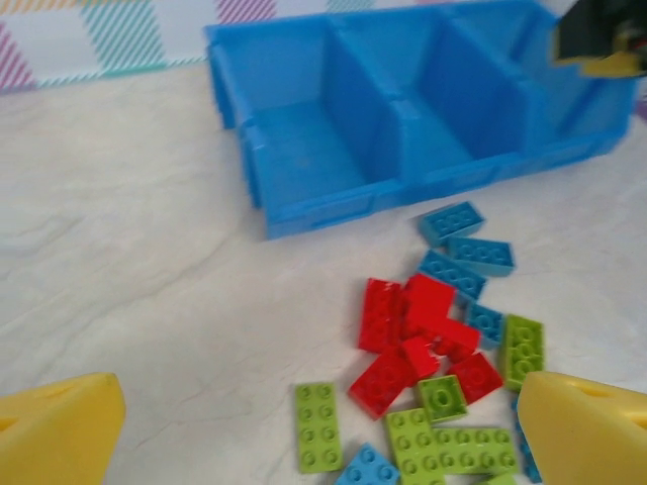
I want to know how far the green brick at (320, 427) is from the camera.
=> Estimated at 30.5 cm.
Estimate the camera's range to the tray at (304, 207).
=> The depth is 37.0 cm.
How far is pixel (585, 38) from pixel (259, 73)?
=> They're about 34.2 cm apart.
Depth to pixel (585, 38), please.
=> Its depth is about 35.7 cm.
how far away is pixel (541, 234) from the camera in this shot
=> Depth: 44.8 cm.
